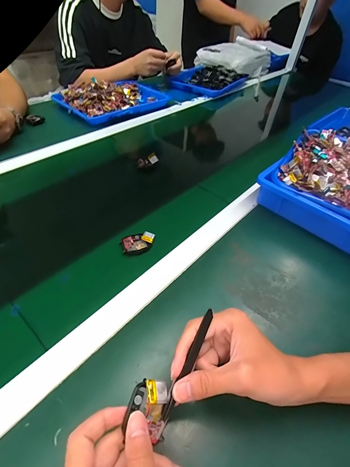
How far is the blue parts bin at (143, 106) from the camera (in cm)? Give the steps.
Edges: (68, 111), (167, 95)
True span across the view ≈ 33.5 cm
Apparent span = sqrt((167 - 68)^2 + (111 - 95)^2) = 100 px
Focal length ≈ 250 px
Depth = focal length * true span / apparent span = 250 * 33.5 / 100 = 83.8 cm
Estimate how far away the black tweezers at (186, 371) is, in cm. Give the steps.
Edges: (212, 312), (162, 420)
True span across the view ≈ 11.5 cm
Apparent span = sqrt((212 - 162)^2 + (420 - 312)^2) = 119 px
Depth = focal length * true span / apparent span = 250 * 11.5 / 119 = 24.2 cm
